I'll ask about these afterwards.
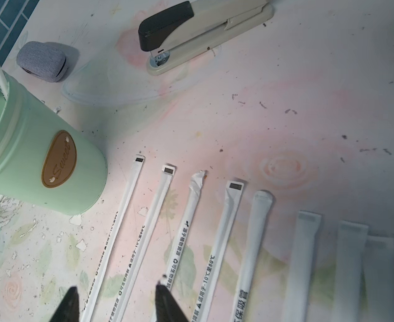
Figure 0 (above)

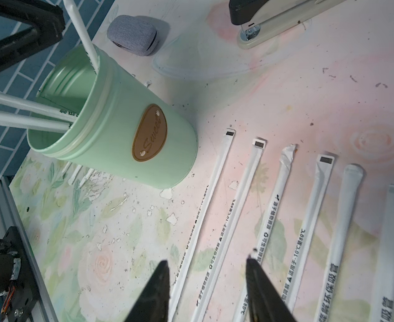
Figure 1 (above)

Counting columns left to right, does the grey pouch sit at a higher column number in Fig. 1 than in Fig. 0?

yes

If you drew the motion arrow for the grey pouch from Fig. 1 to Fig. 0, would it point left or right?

left

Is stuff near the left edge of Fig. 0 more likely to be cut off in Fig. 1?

no

